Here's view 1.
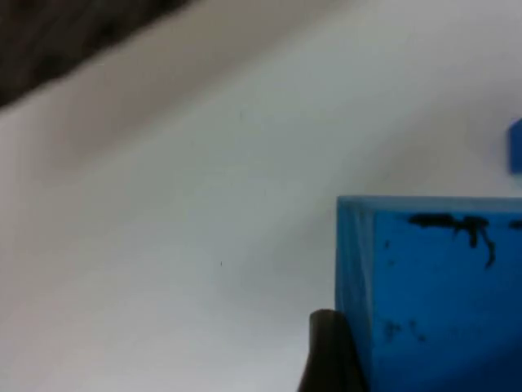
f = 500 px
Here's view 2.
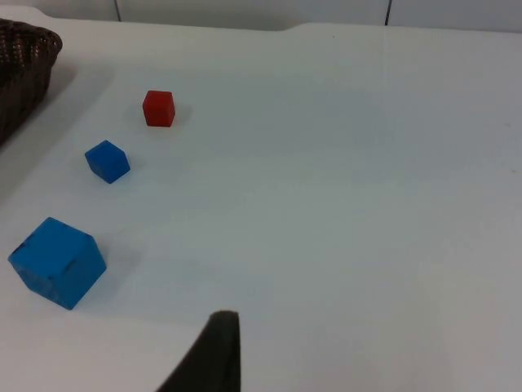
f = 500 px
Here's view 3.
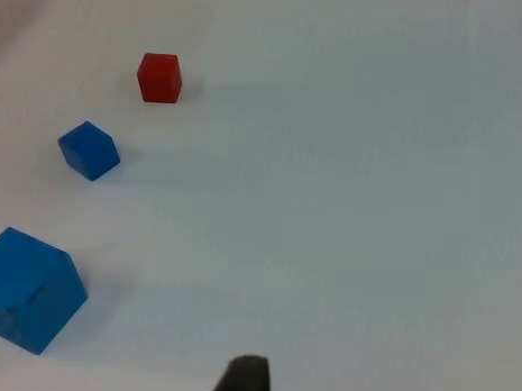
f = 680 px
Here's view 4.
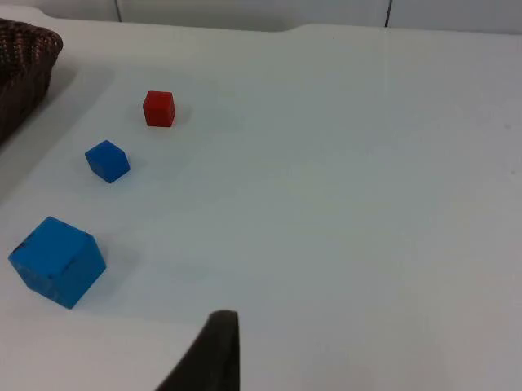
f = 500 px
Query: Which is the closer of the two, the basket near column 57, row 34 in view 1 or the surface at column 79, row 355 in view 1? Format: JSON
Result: {"estimate": "surface at column 79, row 355 in view 1"}
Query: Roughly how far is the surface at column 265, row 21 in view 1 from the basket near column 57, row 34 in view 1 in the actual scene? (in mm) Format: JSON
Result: {"estimate_mm": 829}
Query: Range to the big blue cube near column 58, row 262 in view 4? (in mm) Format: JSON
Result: {"estimate_mm": 408}
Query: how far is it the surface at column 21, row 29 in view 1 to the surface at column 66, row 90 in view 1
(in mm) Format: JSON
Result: {"estimate_mm": 837}
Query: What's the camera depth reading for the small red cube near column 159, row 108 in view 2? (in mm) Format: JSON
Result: {"estimate_mm": 570}
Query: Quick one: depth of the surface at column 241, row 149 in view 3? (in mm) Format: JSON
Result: {"estimate_mm": 557}
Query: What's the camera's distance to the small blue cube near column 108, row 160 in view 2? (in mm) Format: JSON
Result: {"estimate_mm": 517}
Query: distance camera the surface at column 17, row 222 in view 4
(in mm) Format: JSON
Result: {"estimate_mm": 499}
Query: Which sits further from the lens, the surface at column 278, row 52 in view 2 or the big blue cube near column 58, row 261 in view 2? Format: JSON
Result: {"estimate": "surface at column 278, row 52 in view 2"}
